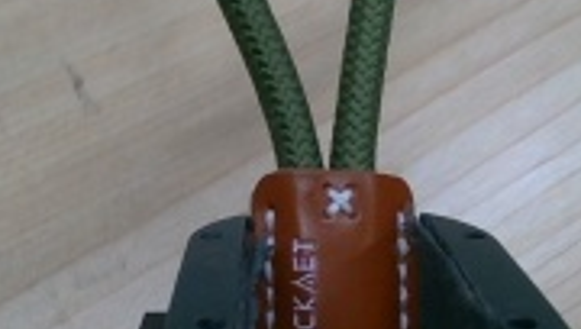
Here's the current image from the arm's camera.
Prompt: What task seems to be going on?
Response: The gripper seems to be grasping or lining up with a brown tag on a green cord.

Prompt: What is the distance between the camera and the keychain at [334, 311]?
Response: 9.6 centimeters

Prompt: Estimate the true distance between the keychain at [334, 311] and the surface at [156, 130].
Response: 8.6 centimeters

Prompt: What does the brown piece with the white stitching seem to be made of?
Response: It seems to be made of leather.

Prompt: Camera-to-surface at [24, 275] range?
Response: 15.0 centimeters

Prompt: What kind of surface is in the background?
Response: A light wood-grain surface

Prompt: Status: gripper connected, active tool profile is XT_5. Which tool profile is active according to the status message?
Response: The active tool profile is XT_5.

